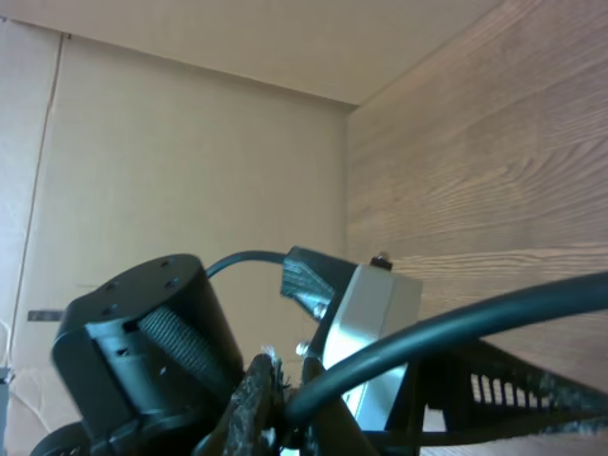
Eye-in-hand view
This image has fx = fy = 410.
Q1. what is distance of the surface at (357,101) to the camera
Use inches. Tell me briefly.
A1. From where the picture was taken, the surface at (357,101) is about 38.7 in away.

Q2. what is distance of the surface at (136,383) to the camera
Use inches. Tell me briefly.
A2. From where the picture was taken, the surface at (136,383) is about 6.7 in away.

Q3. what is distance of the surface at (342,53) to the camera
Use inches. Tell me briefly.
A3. From where the picture was taken, the surface at (342,53) is about 31.1 in away.

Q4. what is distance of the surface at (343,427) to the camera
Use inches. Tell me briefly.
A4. From where the picture was taken, the surface at (343,427) is about 2.5 in away.

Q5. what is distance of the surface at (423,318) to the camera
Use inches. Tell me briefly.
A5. From where the picture was taken, the surface at (423,318) is about 28.7 in away.

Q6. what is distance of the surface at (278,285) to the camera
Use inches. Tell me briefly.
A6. From where the picture was taken, the surface at (278,285) is about 36.8 in away.

